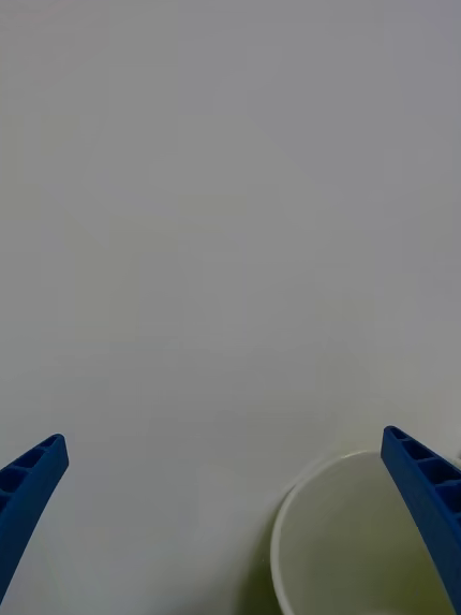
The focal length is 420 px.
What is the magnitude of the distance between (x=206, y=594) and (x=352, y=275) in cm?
28.2

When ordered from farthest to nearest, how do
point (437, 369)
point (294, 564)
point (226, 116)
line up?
1. point (437, 369)
2. point (294, 564)
3. point (226, 116)

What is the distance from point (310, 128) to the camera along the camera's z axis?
30.2 centimetres

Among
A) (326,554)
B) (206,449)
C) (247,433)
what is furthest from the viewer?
(326,554)

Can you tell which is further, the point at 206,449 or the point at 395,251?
the point at 395,251

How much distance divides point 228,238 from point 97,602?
0.243 metres

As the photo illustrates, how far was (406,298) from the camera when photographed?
418 millimetres

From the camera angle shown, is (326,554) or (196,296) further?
(326,554)

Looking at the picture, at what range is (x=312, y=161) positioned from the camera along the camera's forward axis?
309mm

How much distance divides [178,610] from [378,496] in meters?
0.209

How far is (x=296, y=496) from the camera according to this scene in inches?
14.18

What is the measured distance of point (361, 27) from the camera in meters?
0.315

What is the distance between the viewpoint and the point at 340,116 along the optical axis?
1.040ft

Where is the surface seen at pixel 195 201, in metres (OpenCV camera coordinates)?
(-0.021, -0.064, 0.256)

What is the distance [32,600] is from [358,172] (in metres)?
0.361

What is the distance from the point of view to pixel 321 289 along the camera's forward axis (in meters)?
0.338

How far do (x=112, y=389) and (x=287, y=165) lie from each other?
18.9 cm

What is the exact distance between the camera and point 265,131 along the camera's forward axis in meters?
0.280

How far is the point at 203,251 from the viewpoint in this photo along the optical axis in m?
0.266

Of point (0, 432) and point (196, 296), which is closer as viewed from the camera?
point (0, 432)

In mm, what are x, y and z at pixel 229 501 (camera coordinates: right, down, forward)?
(0, 149, 317)

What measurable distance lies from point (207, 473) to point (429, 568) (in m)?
0.266

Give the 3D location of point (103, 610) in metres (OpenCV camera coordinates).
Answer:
(-0.081, 0.192, 0.257)
